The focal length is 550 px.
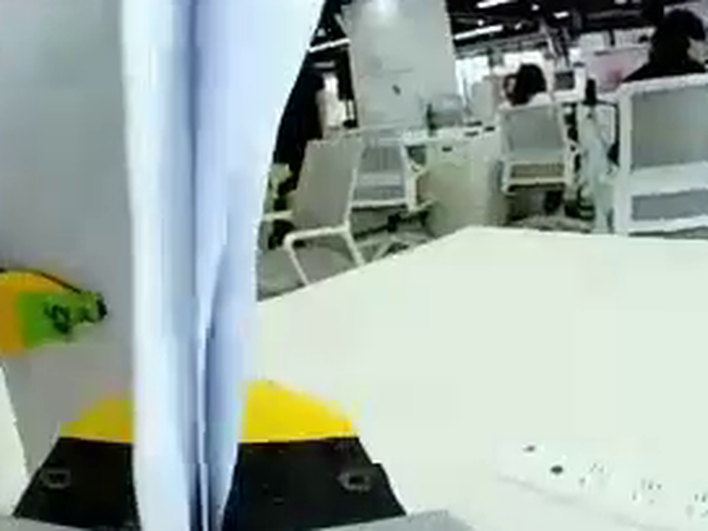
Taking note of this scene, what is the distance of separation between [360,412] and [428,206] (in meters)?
3.282

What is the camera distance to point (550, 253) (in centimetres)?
83.4

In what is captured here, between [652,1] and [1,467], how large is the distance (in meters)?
3.097

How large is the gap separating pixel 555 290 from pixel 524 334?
0.137 meters

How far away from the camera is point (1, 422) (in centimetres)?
42.3

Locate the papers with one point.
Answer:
(193, 183)

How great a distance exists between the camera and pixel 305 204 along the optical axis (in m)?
2.345

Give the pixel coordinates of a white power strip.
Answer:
(688, 501)

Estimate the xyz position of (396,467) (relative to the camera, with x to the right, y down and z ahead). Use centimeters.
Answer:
(3.8, 14.8, 38.5)

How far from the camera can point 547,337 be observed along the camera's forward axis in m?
0.562

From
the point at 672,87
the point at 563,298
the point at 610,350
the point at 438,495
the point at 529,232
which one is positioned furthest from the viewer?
the point at 672,87

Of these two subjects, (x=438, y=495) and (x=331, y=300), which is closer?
(x=438, y=495)

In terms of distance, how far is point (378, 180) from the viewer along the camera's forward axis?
3.534 meters

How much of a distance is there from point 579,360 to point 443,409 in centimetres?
14.9

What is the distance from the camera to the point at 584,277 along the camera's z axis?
712 mm

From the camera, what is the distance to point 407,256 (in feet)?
3.066

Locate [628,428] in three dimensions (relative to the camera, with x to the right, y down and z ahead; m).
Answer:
(0.218, 0.135, 0.378)

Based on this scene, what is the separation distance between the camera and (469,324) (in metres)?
0.627

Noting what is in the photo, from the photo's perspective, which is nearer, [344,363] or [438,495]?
[438,495]
